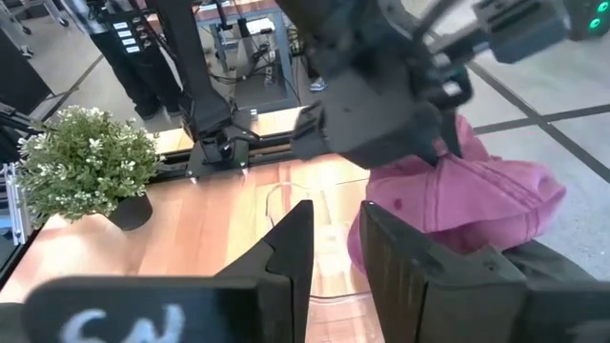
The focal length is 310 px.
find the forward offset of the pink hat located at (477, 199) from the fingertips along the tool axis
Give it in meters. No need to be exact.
Approximately 0.13m.

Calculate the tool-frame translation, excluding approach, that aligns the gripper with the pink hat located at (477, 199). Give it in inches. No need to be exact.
Move 5in to the right and 2in down.

